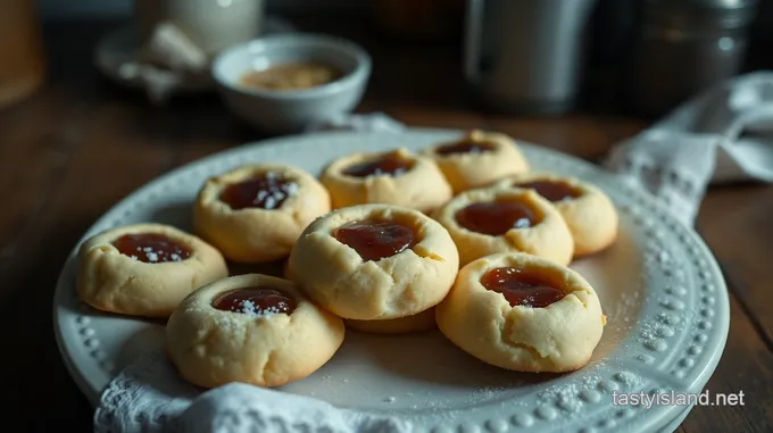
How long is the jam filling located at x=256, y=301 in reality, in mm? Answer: 25 mm.
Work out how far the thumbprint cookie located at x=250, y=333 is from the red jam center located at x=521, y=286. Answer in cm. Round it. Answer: 9 cm.
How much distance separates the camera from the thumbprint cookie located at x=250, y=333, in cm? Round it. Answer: 37 cm.
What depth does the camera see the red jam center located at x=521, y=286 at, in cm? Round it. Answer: 39 cm.
